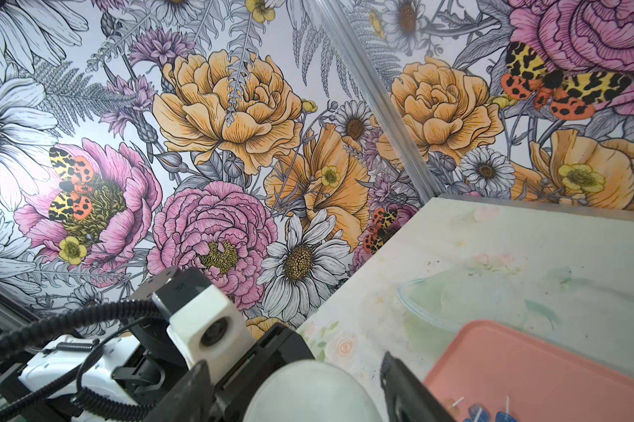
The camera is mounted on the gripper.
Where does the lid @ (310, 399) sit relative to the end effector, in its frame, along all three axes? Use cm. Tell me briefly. The lid @ (310, 399) is 0.4 cm to the right, 1.1 cm down and 0.4 cm back.
